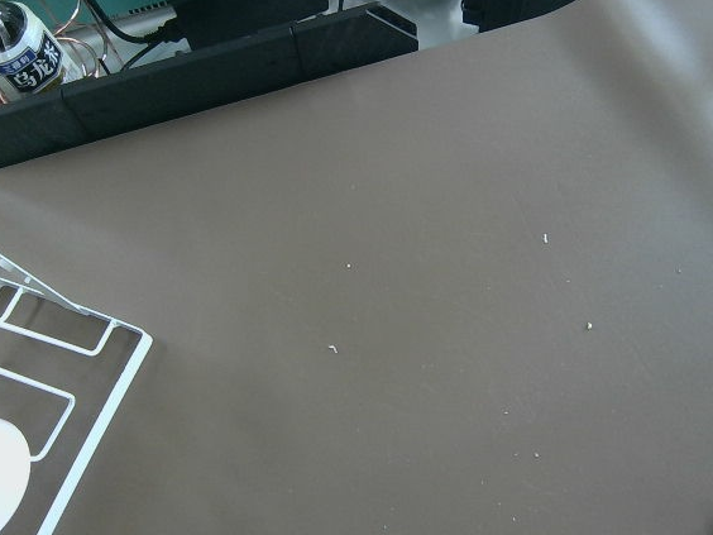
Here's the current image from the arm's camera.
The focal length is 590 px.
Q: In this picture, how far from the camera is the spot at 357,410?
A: 15.3 inches
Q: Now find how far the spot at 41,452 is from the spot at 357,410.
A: 8.2 inches
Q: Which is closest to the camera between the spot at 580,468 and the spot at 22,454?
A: the spot at 22,454
